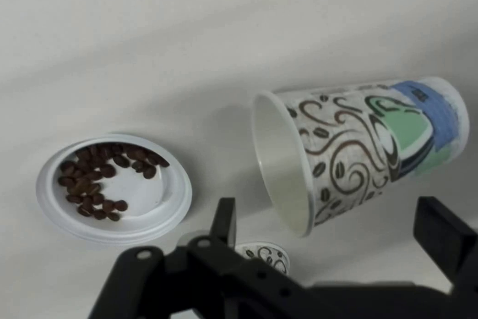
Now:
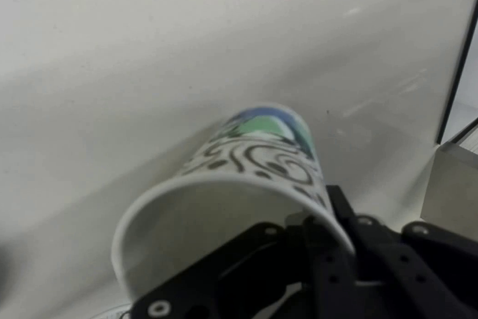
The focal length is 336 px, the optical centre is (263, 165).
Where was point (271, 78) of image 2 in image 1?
[421, 61]
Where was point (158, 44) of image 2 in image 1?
[324, 28]
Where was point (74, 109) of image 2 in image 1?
[255, 76]
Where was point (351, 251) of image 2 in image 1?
on the gripper
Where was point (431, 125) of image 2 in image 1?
out of view
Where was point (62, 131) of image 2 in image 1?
[245, 92]
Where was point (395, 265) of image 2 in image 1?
on the gripper
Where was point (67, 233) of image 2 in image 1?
[233, 168]
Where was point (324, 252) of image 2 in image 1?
on the gripper
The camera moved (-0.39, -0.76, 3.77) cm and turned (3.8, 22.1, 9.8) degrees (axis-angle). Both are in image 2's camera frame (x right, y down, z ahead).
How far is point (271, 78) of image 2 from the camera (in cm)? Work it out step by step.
Same point in image 1: (421, 61)
Lens distortion: small
Corrected for the turn = (421, 61) rotated by (-3.8, -22.1, -9.8) degrees = (265, 81)
Parallax in x = 265 - 271 = -6 px, too small to triangulate
Depth by eye ~ 22.4 cm
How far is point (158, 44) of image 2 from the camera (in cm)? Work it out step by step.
Same point in image 1: (324, 28)
Lens distortion: small
Corrected for the turn = (324, 28) rotated by (-3.8, -22.1, -9.8) degrees = (171, 54)
Parallax in x = 171 - 158 = 13 px
Pixels from centre = 171 - 263 = -92 px
Depth = (focal length * move right - pixels from centre * move ahead) / parallax = (336 * (-0.39) - (-92) * 3.77) / 13 = (-131.04 - (-346.84)) / 13 = 215.8 / 13 = 16.6 cm
